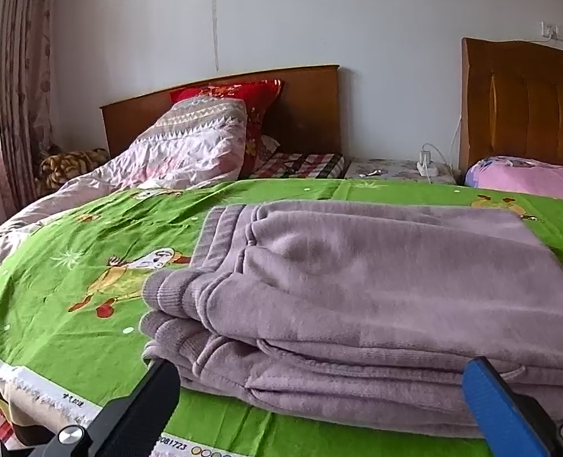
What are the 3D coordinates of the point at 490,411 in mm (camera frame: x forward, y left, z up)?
(73, -58, -50)

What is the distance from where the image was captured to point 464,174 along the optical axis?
1576 mm

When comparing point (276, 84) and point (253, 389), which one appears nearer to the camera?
point (253, 389)

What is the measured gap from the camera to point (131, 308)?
1.009 ft

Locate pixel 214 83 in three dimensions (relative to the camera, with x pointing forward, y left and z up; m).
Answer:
(1.894, 0.409, 0.856)

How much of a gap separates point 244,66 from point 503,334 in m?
1.991

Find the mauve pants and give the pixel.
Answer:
[369, 312]

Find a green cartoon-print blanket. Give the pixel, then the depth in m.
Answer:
(45, 279), 0.391 m

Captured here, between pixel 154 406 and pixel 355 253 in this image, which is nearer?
pixel 154 406

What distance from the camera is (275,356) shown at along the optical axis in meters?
0.185

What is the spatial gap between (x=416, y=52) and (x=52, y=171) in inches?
86.65

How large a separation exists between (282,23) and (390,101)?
746 mm

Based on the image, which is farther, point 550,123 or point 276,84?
point 276,84

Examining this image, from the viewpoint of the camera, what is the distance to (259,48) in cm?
178.4

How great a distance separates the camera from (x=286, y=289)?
0.215 m

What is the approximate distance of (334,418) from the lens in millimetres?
165

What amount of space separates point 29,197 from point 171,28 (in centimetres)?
135.3

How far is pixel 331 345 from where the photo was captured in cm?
17.1

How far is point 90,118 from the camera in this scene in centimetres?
217.7
